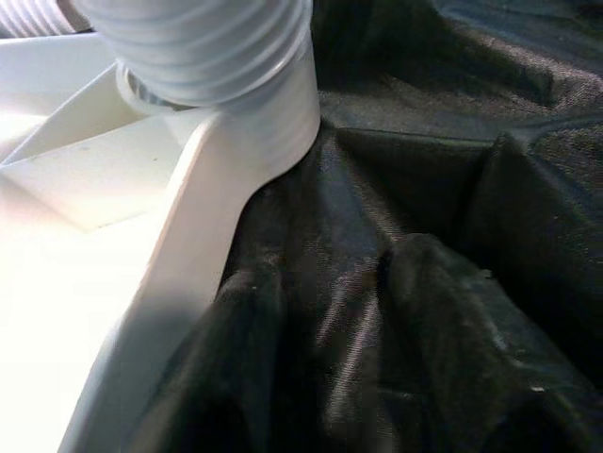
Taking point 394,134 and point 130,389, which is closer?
point 130,389

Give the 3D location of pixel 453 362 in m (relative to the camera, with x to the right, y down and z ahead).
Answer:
(0.025, 0.023, 0.065)

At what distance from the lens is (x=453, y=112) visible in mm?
119

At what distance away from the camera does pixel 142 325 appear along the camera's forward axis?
0.213ft

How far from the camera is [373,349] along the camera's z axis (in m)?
0.090

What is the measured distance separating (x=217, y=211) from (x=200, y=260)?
18 mm

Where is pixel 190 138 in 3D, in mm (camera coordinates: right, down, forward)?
(-28, -21, 91)

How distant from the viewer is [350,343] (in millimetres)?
92

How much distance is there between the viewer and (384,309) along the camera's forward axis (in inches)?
3.77

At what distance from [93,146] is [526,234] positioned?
11.2cm

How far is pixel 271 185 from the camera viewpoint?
12.3 centimetres

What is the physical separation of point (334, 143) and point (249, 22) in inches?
1.97

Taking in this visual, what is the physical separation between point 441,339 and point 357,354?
0.025 m

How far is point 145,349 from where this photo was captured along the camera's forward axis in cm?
6.5

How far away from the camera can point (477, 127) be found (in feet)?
0.367

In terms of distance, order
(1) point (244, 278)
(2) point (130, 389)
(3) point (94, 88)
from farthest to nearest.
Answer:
(3) point (94, 88) > (1) point (244, 278) > (2) point (130, 389)

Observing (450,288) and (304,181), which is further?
(304,181)

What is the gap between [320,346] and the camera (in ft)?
0.304

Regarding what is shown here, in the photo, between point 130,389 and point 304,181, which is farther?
point 304,181

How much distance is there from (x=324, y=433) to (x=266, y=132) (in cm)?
7.6

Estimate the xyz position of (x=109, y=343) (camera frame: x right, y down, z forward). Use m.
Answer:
(-0.032, 0.019, 0.061)

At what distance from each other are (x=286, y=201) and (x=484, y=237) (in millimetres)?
57

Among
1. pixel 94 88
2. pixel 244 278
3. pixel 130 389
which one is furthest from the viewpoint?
pixel 94 88
